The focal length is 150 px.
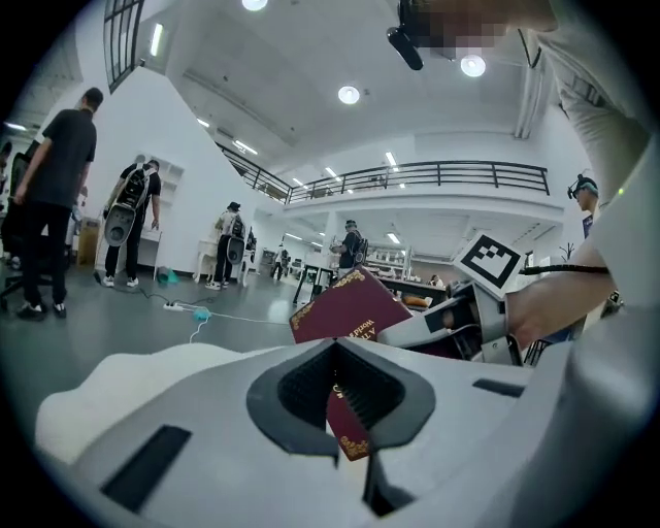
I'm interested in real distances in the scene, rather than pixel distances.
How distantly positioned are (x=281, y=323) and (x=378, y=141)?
552.0 cm

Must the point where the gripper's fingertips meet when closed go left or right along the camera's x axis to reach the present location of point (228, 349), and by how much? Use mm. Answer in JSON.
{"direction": "left", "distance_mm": 739}

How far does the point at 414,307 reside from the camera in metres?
2.106

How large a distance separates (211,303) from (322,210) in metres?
3.697

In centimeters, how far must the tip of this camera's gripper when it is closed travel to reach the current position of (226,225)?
291.8

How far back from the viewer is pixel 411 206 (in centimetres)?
299.1

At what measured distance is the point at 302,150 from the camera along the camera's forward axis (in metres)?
5.730

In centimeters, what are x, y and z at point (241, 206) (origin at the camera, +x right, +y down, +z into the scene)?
(-200.9, -125.3, 311.0)

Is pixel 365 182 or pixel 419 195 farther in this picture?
pixel 365 182

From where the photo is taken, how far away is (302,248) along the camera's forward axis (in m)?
9.503

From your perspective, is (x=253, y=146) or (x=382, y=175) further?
(x=253, y=146)

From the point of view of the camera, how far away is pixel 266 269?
638.3cm

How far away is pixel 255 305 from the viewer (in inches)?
80.07

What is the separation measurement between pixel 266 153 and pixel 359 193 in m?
6.019

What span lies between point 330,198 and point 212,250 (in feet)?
10.490

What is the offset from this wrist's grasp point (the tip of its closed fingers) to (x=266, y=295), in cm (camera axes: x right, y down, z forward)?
(-123.5, 57.4, 268.3)

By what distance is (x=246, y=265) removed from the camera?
9.694 feet

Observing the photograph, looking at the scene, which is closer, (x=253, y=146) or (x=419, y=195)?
(x=419, y=195)

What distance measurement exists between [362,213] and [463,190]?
242.0 cm

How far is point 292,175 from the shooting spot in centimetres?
782.9

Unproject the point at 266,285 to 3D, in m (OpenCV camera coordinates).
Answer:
(-1.667, 0.586, 3.814)

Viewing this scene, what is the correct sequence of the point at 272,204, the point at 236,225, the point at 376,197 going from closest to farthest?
the point at 236,225 → the point at 376,197 → the point at 272,204

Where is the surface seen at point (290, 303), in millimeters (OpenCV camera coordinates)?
(-721, 727, 2637)

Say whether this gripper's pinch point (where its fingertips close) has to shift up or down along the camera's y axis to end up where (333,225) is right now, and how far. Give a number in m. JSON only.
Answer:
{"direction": "up", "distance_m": 1.066}

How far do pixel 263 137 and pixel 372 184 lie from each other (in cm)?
546.3

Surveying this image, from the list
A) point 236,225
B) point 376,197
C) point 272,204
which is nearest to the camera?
point 236,225

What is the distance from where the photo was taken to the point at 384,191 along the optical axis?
3301 mm
